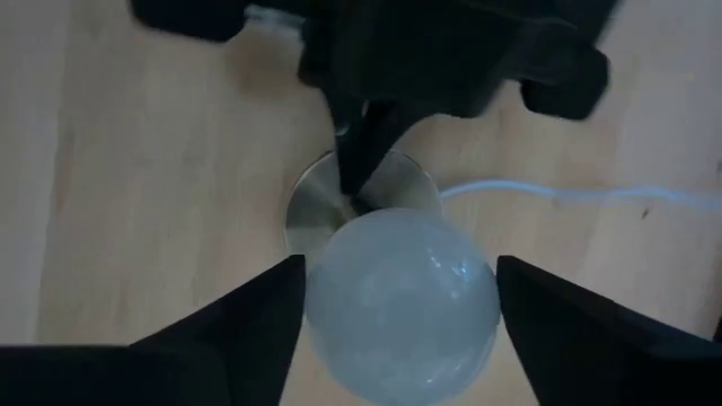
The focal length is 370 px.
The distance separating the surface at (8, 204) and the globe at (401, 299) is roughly 10.0 inches.
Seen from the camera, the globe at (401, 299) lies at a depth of 4.0 inches.
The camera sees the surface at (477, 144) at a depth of 9.7 inches.
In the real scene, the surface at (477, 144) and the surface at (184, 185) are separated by 7.6 inches, point to point.
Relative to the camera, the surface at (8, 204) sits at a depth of 8.5 inches.
